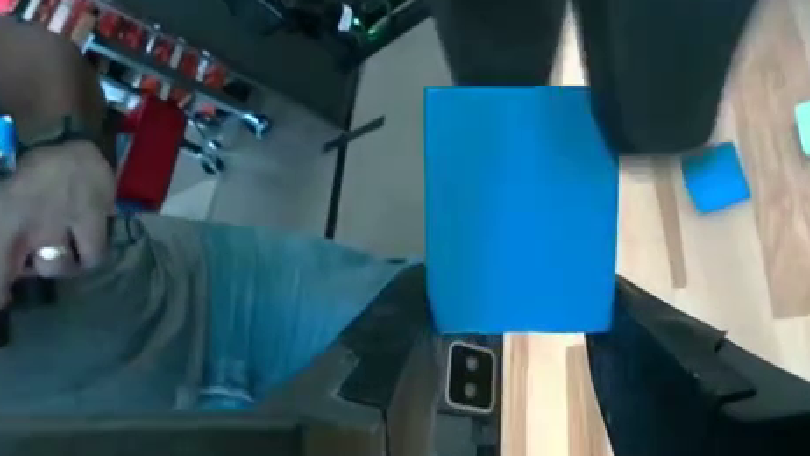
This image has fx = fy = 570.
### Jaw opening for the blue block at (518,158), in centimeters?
2.9 cm.

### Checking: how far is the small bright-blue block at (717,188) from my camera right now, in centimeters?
33.3 cm.

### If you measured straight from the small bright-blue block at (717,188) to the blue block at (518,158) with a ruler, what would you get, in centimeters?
28.4 cm.

